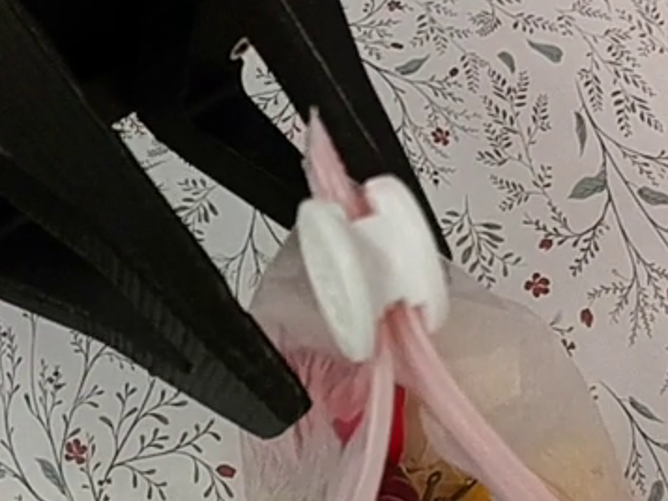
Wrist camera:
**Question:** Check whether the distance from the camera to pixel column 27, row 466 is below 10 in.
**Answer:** nope

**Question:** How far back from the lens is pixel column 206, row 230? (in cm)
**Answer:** 42.2 cm

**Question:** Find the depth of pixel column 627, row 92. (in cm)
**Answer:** 47.3 cm

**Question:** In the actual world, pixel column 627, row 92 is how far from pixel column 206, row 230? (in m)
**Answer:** 0.349 m

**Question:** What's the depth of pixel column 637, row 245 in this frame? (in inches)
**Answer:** 16.4 in

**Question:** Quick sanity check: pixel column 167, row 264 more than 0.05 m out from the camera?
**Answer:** yep

